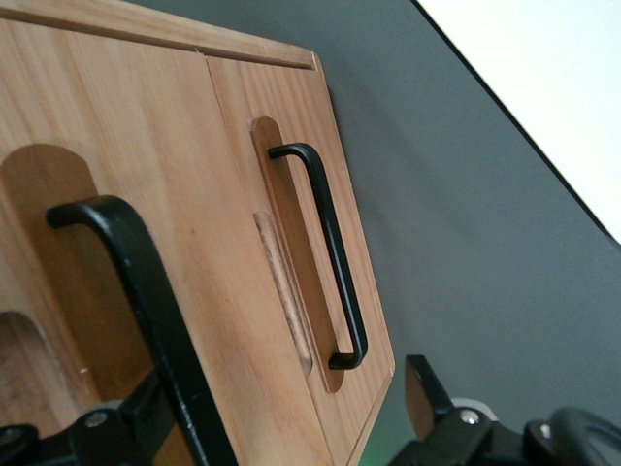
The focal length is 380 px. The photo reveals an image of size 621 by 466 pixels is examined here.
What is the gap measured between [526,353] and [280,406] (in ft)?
0.827

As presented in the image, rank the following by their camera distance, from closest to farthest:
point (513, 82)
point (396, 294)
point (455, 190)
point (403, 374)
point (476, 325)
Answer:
point (513, 82) < point (455, 190) < point (476, 325) < point (396, 294) < point (403, 374)

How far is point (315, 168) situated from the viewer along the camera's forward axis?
0.775ft

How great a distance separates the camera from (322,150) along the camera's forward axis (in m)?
0.321

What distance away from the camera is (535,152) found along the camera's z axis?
29.5 cm

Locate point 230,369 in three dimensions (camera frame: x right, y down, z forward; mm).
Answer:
(-43, 70, 191)

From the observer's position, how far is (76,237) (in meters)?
0.128

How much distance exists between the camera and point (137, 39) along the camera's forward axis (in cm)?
17.0

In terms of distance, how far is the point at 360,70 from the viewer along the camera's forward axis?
0.333 m

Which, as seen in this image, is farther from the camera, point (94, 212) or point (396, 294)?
point (396, 294)

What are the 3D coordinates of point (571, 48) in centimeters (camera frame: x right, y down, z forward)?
(18.2, -13.1, 26.2)

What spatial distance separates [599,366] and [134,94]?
0.404 m

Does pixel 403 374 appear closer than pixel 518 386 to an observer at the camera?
No

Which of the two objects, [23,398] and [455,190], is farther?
[455,190]

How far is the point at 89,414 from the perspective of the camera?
0.099 meters

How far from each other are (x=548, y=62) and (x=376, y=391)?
1.026 ft

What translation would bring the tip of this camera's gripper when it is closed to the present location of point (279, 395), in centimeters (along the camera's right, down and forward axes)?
(-1.1, 4.5, 7.0)

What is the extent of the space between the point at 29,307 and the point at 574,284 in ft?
1.196

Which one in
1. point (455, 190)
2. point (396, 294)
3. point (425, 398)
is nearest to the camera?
point (425, 398)

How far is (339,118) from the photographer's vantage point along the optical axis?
1.171 feet

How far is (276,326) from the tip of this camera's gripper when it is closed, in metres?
0.077

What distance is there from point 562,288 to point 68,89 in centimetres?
36.5

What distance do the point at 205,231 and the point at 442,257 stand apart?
24.5 centimetres

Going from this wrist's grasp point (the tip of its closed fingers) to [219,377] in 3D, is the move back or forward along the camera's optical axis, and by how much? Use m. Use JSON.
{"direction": "forward", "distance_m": 0.029}

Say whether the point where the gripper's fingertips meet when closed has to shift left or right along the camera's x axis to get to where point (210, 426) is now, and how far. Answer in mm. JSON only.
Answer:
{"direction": "left", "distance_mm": 27}

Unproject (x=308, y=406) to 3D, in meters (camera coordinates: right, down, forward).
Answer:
(-0.005, 0.116, 0.250)

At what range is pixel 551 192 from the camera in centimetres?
29.8
